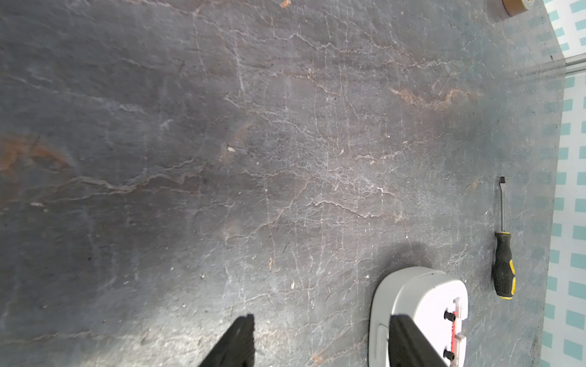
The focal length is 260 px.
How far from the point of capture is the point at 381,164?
206 millimetres

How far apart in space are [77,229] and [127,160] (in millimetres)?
31

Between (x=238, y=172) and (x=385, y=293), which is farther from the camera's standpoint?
(x=385, y=293)

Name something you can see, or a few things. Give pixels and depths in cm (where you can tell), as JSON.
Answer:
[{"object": "alarm", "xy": [417, 310]}, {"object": "black-and-yellow screwdriver", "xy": [503, 266], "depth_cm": 32.5}, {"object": "battery", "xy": [456, 332], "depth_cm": 21.2}]

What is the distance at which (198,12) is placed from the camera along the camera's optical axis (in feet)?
0.431

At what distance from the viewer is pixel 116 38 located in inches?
4.54

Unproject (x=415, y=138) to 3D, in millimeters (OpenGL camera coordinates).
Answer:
(113, 38, -230)

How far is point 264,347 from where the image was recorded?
15.3cm

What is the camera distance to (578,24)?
51.5 cm

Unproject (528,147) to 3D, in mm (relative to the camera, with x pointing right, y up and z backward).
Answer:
(414, 58, -417)

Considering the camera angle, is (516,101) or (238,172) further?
(516,101)

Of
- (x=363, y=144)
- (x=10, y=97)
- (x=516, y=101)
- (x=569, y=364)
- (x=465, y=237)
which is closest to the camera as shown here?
(x=10, y=97)

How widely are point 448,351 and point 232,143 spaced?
9.12 inches

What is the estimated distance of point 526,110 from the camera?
1.332 ft

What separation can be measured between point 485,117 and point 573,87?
22.40 inches

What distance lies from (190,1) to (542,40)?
639 mm

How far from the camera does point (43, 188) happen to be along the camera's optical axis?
0.346ft

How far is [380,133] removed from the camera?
0.204 m
